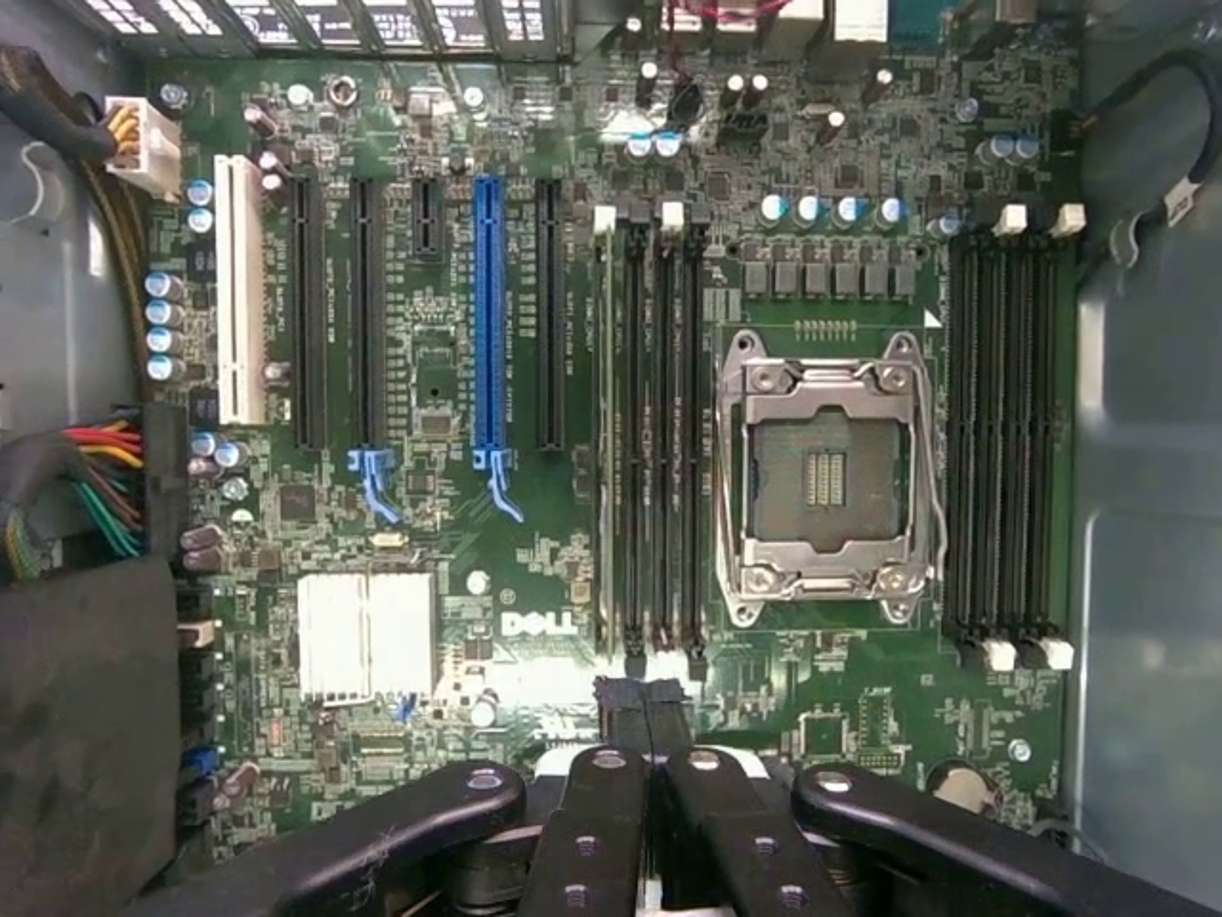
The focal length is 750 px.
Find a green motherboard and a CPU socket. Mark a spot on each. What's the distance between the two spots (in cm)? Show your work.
Green motherboard: at (503, 545), depth ≈ 26.6 cm
CPU socket: at (829, 511), depth ≈ 26.6 cm
Gap across the image ≈ 11.6 cm
Depth gap = 26.6 - 26.6 = 0.0 cm
Straight-line distance = sqrt(gap across the image^2 + depth gap^2) = sqrt(11.6^2 + 0.0^2) = 11.6 cm
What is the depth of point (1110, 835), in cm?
25.7
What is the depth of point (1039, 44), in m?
0.265
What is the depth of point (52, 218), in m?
0.216
